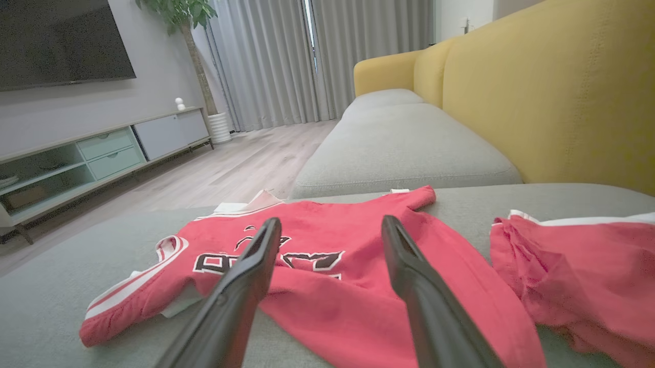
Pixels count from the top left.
Q: How far away does point 483,250 sit from the point where this was shot? Reply in plain English.
A: The camera sees point 483,250 at a depth of 0.262 m.
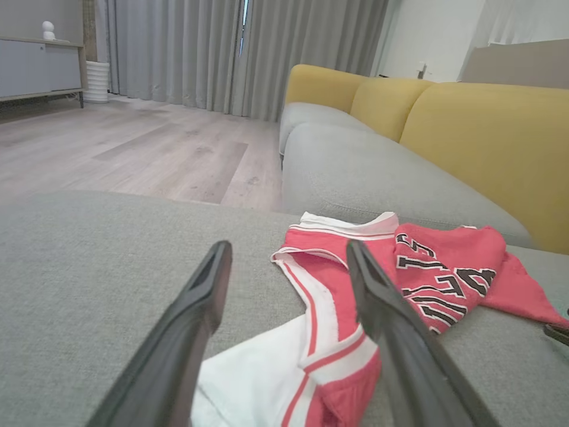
Q: How far away does the yellow backrest located at 529,147 sit from the point where this was shot? Reply in plain English.
A: The camera sees the yellow backrest located at 529,147 at a depth of 0.781 m.
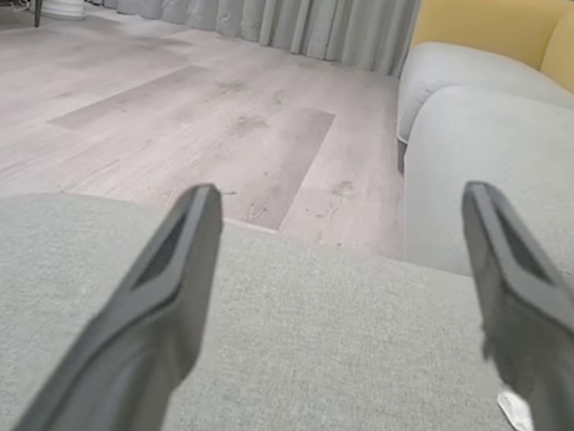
Q: How far away does point 351,111 sit from the point where this was shot? Reply in plain English.
A: The camera sees point 351,111 at a depth of 2.542 m.
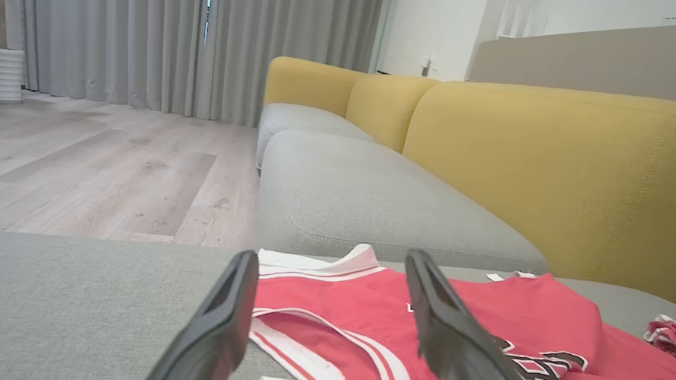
Q: How far away does point 20,329 sit from the point where this was shot? Reply in plain English.
A: The camera sees point 20,329 at a depth of 0.234 m.
